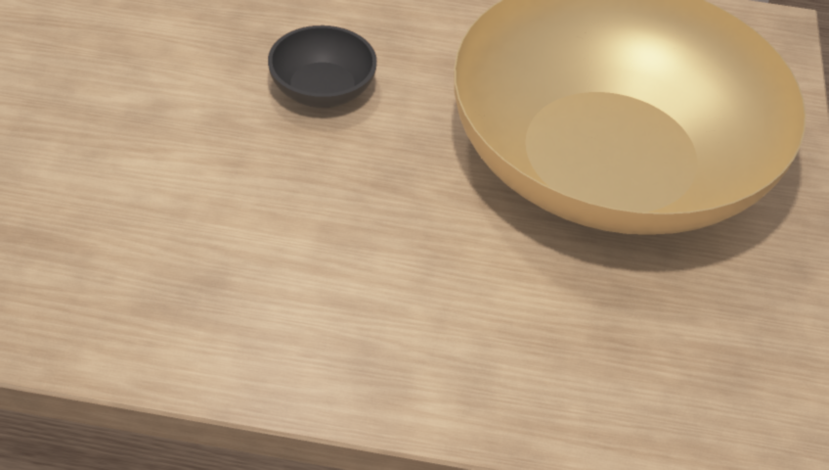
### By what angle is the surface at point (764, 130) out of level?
48 deg

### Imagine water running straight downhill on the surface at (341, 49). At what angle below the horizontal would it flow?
55 deg

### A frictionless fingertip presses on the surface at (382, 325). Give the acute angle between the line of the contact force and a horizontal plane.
90 deg

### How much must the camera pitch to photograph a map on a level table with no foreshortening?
41 deg

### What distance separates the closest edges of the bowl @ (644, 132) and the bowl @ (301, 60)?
67 mm

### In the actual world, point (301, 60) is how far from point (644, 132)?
270 mm

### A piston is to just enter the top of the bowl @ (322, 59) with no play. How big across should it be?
76 mm

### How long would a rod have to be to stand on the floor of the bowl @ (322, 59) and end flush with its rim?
23 mm

